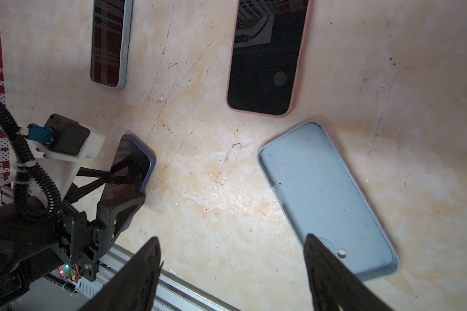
What distance is the pink case at pixel (290,109) from the robot's fingertips?
a) 42.9 inches b) 10.9 inches c) 5.5 inches d) 21.6 inches
c)
For alignment with the phone at pixel (274,5), would you move the gripper left or right?
a) left b) right
b)
Is it an upward or downward move in the gripper's image to point at the phone at pixel (274,5)?
a) up b) down
a)
Report the distance the phone at pixel (274,5) lies ahead of the fingertips along the gripper's heading.
a) 6.1 inches b) 4.0 inches
a)
